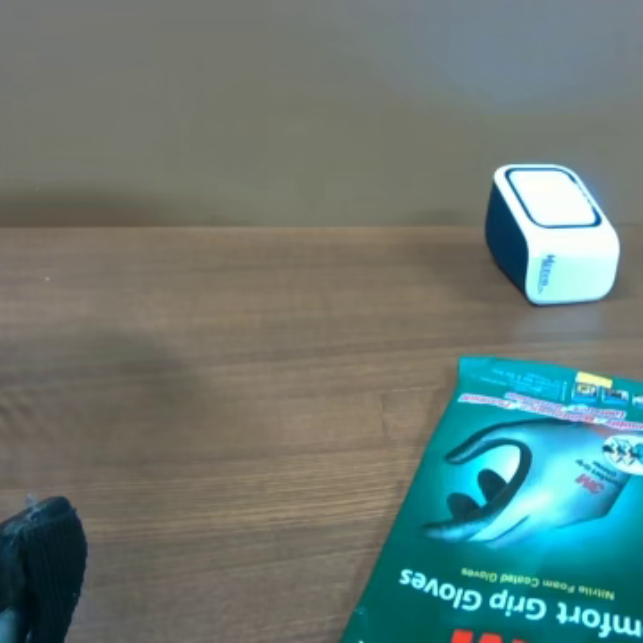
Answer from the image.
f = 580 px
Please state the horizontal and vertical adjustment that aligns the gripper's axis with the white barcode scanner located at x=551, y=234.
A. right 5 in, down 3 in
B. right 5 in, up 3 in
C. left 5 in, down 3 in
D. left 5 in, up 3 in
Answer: A
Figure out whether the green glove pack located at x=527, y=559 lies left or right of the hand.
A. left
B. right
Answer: B
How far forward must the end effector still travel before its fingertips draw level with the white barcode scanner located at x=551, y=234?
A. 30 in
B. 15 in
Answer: B
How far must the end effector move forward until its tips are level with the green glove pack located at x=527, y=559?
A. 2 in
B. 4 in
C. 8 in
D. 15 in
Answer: B
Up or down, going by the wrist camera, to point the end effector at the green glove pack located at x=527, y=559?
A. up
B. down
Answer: B
